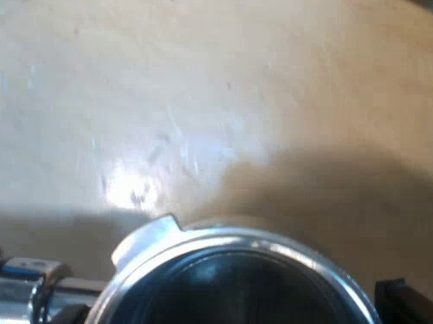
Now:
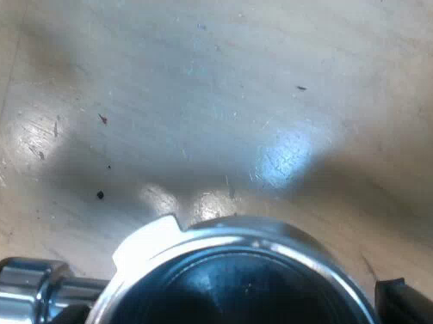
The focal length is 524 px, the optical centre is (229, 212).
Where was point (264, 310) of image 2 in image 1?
moved
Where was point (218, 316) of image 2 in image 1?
moved
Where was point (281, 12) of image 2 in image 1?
[294, 138]
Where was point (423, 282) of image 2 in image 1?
out of view
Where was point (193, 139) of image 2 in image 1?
hidden
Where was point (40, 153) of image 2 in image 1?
out of view
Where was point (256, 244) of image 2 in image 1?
moved
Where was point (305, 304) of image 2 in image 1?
on the gripper
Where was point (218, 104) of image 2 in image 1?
hidden
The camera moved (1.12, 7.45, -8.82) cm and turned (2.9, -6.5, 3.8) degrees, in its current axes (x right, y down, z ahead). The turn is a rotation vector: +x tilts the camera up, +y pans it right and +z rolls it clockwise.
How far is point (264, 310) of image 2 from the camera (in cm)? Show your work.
Match in image 1: it moved, so can't triangulate
Depth by eye ≈ 11.2 cm
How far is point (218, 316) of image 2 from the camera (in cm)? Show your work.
Match in image 1: it moved, so can't triangulate
Depth by eye ≈ 11.3 cm
